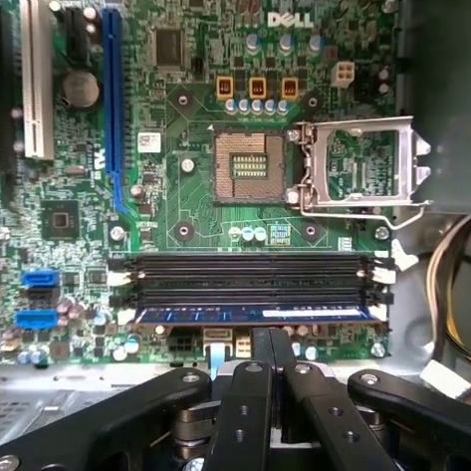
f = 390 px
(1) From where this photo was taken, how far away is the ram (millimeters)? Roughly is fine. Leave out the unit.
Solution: 220
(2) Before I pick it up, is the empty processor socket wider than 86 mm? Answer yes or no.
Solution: No
